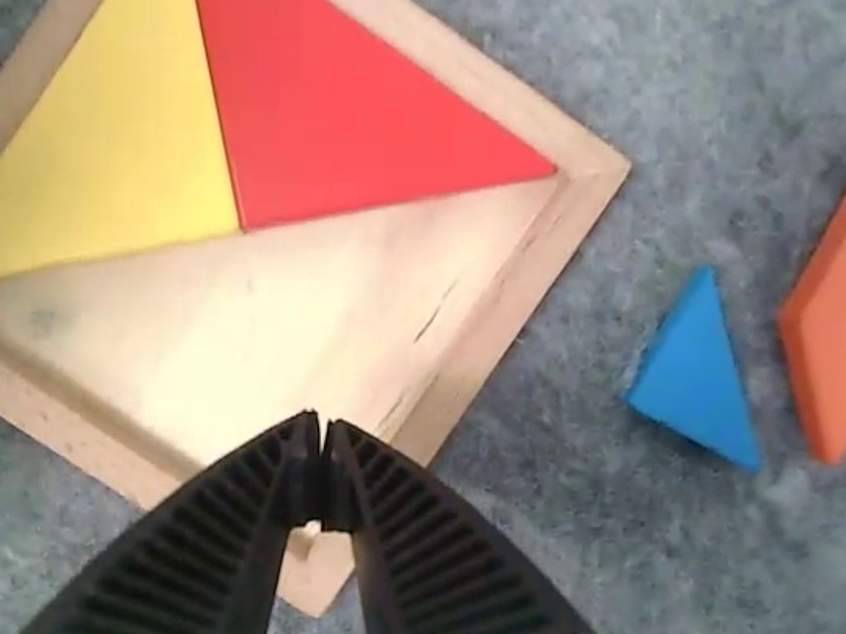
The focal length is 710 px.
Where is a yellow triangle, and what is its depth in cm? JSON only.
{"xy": [109, 153], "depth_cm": 14.8}
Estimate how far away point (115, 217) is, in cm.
14.9
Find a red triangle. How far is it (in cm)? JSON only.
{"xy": [329, 104], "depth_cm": 15.0}
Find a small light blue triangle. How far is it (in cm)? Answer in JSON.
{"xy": [697, 362], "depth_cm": 15.6}
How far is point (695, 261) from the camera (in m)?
0.163
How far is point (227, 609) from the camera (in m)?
0.084
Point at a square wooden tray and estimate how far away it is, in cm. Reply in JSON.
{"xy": [516, 283], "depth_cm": 15.3}
